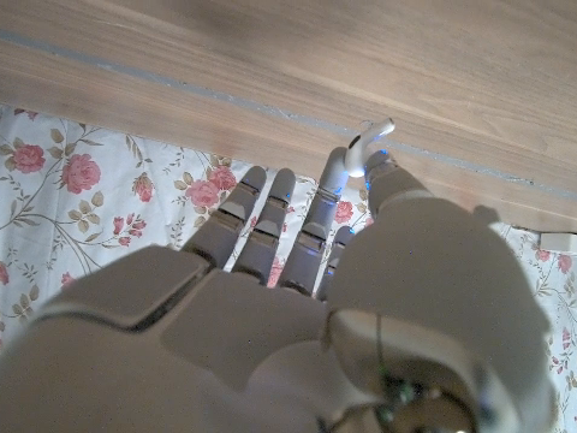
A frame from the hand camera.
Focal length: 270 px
The wooden table @ [286, 72] sits 9 inches from the camera.
The spot at [171, 87] lies at roughly 12 inches from the camera.
Weighing the spot at [430, 85] against the spot at [274, 209] for camera distance, the nearer is the spot at [274, 209].
